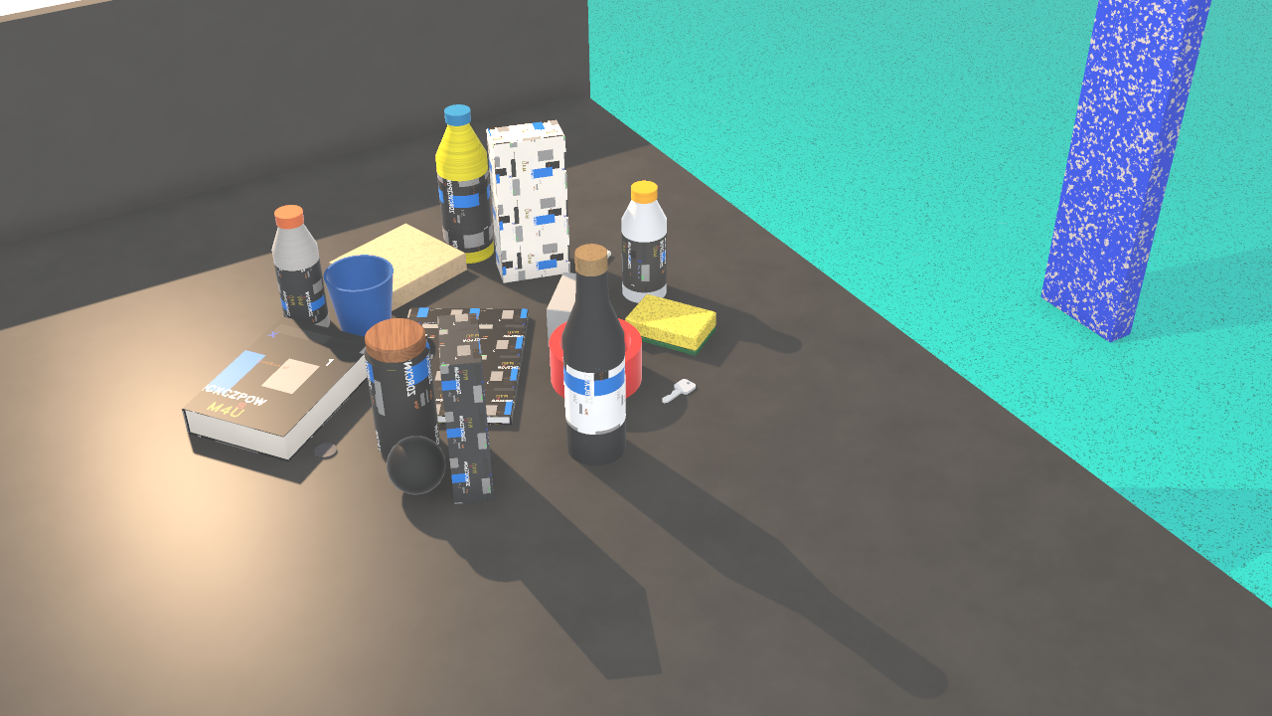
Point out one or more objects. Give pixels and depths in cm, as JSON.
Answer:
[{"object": "key", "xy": [680, 389], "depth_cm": 150.0}, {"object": "coin", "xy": [325, 450], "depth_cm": 142.1}]

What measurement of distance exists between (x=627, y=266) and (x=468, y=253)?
21.2cm

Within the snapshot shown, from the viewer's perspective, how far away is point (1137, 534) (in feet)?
4.325

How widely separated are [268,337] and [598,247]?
440 millimetres

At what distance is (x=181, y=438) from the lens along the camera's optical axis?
1.443m

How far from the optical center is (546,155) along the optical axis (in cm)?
159.5

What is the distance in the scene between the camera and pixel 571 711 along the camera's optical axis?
3.778 ft

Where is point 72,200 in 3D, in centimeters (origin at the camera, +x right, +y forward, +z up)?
(-71.2, 177.3, 19.9)

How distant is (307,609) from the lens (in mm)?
1246

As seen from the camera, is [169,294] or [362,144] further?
[362,144]

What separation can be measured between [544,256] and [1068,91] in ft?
8.727

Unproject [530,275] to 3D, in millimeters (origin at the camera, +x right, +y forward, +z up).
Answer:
(-127, 1681, 98)

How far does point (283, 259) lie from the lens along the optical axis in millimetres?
1529

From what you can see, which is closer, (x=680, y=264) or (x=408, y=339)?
(x=408, y=339)

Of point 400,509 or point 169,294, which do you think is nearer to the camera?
point 400,509

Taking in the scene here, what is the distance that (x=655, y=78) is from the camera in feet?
13.092

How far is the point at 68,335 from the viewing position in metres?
1.594

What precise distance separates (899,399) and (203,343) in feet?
2.539
